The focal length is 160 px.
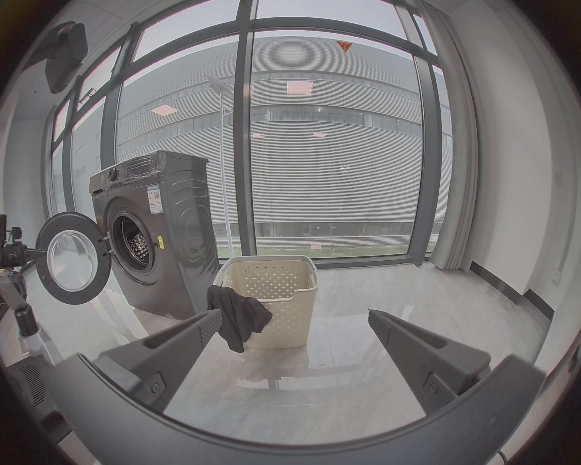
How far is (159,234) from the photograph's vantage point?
525 mm

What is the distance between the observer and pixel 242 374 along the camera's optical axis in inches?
18.86

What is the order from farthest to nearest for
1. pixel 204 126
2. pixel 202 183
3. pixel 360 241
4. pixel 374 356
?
pixel 360 241, pixel 204 126, pixel 202 183, pixel 374 356

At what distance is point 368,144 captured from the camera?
989mm

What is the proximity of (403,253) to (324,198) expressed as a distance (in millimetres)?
969

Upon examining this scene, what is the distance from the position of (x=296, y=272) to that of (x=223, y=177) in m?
0.813

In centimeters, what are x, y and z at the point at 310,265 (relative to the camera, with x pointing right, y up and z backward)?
(8.2, -14.4, -66.5)

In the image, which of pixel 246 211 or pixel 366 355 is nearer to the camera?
pixel 366 355

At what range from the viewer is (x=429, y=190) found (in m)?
1.008

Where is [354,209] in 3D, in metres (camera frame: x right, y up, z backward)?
(0.490, 0.173, -1.156)

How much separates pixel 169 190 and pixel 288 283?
67.4cm

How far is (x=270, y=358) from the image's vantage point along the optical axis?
0.560m

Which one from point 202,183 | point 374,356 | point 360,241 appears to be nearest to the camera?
point 374,356

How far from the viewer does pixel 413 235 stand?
4.036ft

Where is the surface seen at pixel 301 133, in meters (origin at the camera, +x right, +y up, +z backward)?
(0.073, 0.675, -0.960)

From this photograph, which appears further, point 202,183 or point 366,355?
point 202,183

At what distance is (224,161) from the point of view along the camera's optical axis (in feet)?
3.285

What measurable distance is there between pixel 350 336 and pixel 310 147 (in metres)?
1.150

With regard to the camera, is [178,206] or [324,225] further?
[324,225]

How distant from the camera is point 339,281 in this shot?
108.3cm

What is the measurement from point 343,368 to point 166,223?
91.6cm

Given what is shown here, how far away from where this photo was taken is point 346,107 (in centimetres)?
88.8

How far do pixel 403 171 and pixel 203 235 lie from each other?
1507 millimetres
